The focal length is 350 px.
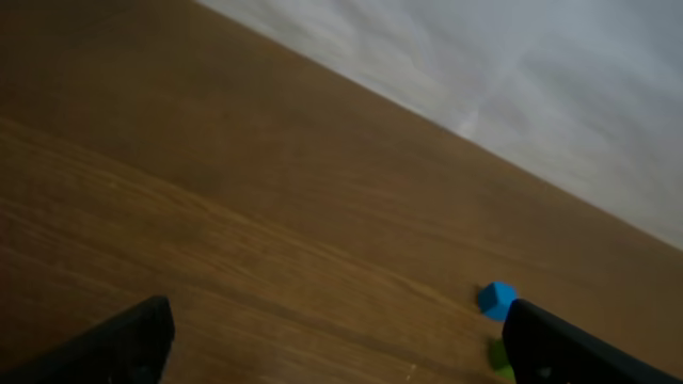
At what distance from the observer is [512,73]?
569mm

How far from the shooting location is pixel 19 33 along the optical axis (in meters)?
0.34

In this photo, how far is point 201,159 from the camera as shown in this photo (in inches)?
12.98

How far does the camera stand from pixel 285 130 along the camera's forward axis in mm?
421

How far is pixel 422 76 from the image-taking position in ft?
1.95

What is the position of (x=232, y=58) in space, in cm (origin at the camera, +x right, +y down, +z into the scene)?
(-14.2, -18.9, 48.3)

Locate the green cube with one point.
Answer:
[498, 355]

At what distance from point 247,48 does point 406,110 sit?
0.951 feet

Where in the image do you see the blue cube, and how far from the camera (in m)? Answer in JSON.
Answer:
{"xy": [494, 301], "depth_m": 0.342}

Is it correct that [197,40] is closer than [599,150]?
Yes

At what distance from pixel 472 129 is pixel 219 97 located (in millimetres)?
460

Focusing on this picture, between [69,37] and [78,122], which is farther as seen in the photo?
[69,37]

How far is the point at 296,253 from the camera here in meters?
0.30

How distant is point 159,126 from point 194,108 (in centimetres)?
5.2

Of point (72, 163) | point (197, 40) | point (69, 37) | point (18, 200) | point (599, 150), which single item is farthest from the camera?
point (599, 150)

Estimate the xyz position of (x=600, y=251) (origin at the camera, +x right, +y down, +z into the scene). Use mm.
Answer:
(451, 99, 580)

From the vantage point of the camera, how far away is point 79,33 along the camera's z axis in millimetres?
377

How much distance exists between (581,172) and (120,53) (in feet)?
2.58

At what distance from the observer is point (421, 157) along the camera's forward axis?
528mm
